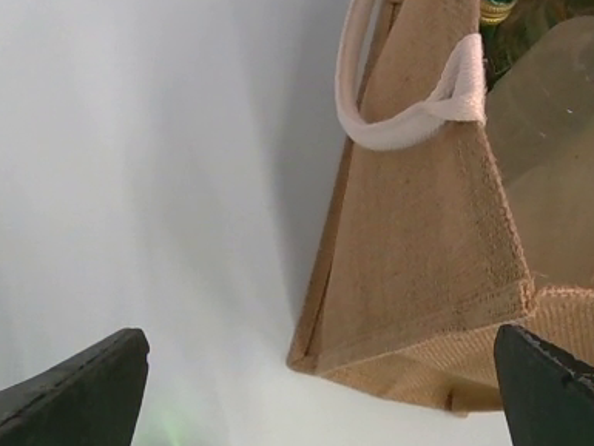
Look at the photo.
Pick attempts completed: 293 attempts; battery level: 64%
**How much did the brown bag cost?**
Can't tell from the photo.

**Say which is nearer to the lens: pixel (423, 118) or pixel (31, 10).**
Pixel (423, 118) is the nearer one.

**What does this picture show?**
A brown woven bag with a pale handle and some items inside sits on a white surface, with two dark gripper fingers at the bottom edges of the view.

**I want to know how far the table located at (59, 122) is from pixel (31, 10). Answer in mm. A rough figure will do.**
Around 90 mm.

**The table located at (59, 122) is how far from the camera (mm)? A rough figure will do.**
It's roughly 437 mm from the lens.

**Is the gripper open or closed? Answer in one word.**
Open

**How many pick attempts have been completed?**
293 attempts

